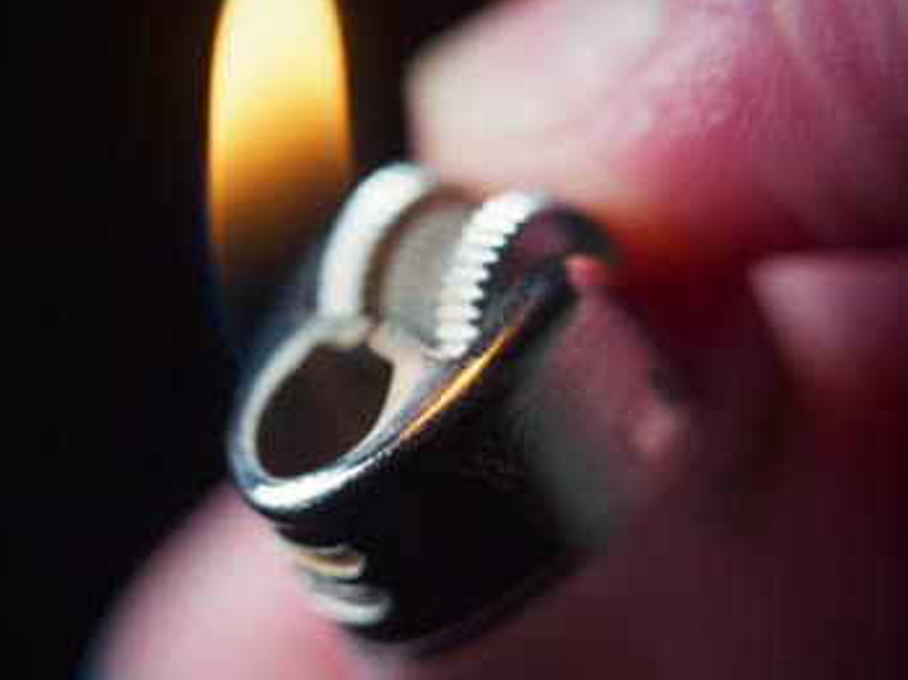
In camera coordinates, the lighter has a depth of eighty millimetres.
The distance from the camera to the spot at pixel (322, 92) is one hundred four millimetres.
The camera sees the spot at pixel (823, 569) at a depth of one hundred six millimetres.
As far as I can tell, the spot at pixel (675, 522) is one hundred one millimetres from the camera.
The camera's distance to the spot at pixel (815, 559) comes out to one hundred five millimetres.
The distance from the spot at pixel (675, 522) to the spot at pixel (322, 92) is twenty-eight millimetres.
